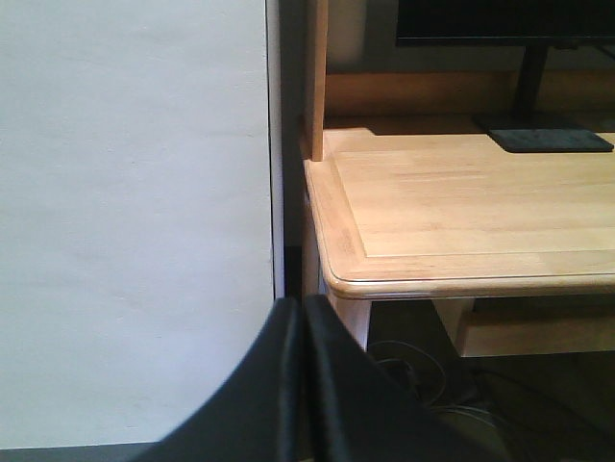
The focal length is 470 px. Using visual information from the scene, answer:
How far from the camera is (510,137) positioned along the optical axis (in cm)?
79.6

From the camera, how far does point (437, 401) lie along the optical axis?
1.26m

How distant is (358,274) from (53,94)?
0.48 m

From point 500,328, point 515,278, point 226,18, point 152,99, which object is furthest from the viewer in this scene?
point 152,99

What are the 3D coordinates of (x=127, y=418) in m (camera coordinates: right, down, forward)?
(-0.338, 0.416, 0.956)

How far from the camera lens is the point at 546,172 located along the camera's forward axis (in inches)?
27.14

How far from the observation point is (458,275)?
1.556ft

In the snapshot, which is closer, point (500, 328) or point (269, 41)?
point (500, 328)

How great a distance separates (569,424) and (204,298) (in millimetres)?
991

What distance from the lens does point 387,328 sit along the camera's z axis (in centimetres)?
137.5

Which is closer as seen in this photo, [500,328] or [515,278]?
[515,278]

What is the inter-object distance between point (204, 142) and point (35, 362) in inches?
21.29

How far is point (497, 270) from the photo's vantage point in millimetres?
483

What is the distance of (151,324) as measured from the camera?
2.796ft

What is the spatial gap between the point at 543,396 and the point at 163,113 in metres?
1.21

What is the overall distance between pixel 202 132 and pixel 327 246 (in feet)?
0.94

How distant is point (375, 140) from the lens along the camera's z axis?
809 mm

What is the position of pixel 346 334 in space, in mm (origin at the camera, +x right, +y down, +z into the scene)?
(10, 25, 97)

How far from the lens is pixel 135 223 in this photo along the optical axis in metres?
0.76

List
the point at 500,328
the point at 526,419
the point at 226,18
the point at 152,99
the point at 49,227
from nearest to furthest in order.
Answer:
1. the point at 500,328
2. the point at 226,18
3. the point at 152,99
4. the point at 49,227
5. the point at 526,419

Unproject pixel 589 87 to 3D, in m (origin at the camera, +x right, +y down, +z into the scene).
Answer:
(0.564, -0.236, 0.924)

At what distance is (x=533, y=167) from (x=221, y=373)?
65.5 centimetres

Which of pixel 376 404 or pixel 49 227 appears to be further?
pixel 49 227
